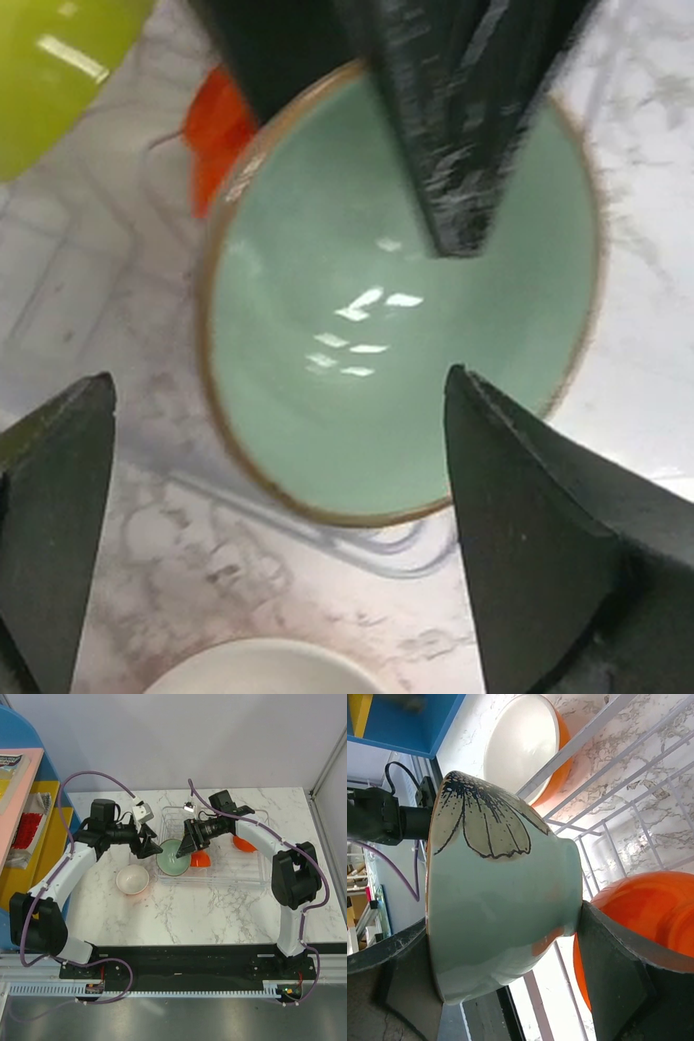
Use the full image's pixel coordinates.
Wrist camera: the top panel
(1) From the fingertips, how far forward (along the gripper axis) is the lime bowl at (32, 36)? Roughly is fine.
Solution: 7 in
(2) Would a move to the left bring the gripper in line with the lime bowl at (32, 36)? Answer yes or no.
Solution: Yes
